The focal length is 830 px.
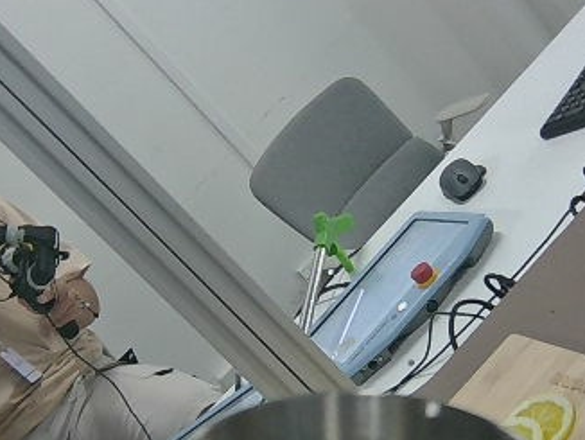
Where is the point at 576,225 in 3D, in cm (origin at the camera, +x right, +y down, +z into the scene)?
(26.3, 0.5, 77.6)

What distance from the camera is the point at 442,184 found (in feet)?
4.451

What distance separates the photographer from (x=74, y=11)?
2.542 meters

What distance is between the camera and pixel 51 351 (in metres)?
1.688

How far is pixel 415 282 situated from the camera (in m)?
1.120

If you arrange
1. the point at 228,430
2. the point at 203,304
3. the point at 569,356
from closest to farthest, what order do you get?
the point at 228,430 → the point at 569,356 → the point at 203,304

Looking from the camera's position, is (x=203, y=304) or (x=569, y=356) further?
(x=203, y=304)

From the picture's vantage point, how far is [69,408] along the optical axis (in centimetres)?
162.9

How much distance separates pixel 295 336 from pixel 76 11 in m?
2.104

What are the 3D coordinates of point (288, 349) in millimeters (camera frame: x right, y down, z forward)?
(-4, 105, 673)

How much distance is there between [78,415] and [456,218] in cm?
87.0

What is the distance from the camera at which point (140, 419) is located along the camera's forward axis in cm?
149.1

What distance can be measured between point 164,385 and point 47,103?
98.9 centimetres

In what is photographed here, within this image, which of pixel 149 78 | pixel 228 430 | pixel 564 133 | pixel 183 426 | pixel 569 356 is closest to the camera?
pixel 228 430

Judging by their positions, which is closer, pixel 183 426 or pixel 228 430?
pixel 228 430

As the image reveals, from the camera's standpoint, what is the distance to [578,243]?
2.461 feet

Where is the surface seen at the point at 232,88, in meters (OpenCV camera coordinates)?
(-0.193, -0.417, 2.709)

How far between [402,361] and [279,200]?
1116 millimetres

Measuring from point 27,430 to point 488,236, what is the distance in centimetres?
102.2

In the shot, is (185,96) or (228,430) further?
(185,96)

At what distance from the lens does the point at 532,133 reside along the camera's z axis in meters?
1.322

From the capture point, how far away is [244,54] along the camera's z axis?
272.6 centimetres

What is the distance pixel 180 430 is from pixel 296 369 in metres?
0.820
